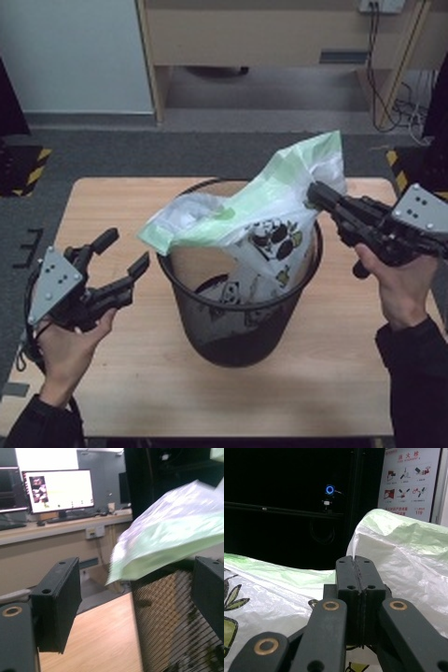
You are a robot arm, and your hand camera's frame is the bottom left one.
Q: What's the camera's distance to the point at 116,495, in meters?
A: 4.68 m.
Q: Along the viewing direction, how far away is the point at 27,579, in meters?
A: 1.47 m.
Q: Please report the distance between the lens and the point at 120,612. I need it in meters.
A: 0.56 m.
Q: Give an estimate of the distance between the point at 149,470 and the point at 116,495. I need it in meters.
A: 3.34 m.
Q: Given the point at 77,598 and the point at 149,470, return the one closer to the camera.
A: The point at 77,598.
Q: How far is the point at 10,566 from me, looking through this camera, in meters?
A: 1.39 m.
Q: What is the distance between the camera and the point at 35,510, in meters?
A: 1.72 m.
